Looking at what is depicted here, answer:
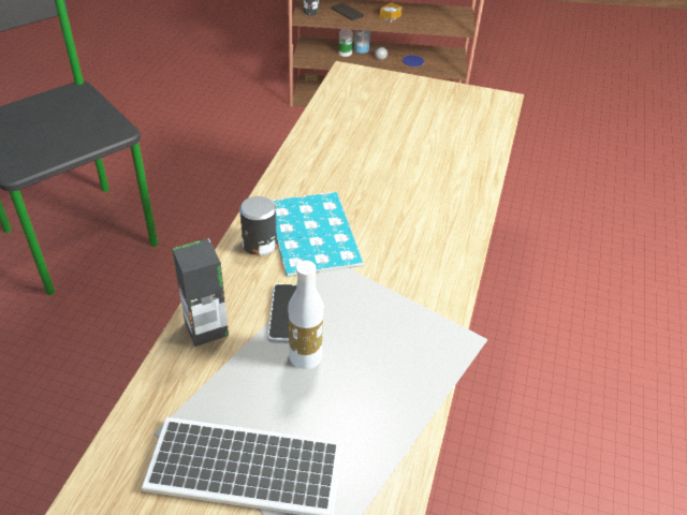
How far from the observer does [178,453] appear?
1.129 metres

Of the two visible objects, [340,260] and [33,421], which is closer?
[340,260]

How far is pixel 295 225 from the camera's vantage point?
5.070ft

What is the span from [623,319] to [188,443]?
1.622 metres

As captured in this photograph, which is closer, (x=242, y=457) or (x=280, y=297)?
(x=242, y=457)

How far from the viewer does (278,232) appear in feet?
5.013

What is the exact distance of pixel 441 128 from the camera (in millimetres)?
1858

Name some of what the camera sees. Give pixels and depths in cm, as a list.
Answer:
- box (201, 291): 121.5 cm
- bottle (305, 320): 118.4 cm
- can (258, 225): 142.1 cm
- keyboard (245, 467): 111.4 cm

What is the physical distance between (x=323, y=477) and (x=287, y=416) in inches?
5.42

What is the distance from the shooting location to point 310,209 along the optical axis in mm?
1586

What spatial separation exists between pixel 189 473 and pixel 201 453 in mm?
39

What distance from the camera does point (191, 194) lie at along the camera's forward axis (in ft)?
8.680

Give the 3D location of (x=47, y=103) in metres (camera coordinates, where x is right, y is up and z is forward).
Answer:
(-0.951, 0.496, 2.227)

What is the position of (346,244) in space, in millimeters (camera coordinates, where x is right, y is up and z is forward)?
(5, 29, 1510)

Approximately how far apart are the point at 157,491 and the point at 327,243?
0.634 meters

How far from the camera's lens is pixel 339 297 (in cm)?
140.8

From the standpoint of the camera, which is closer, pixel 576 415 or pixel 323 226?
pixel 323 226

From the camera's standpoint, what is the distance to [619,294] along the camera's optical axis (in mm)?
2367
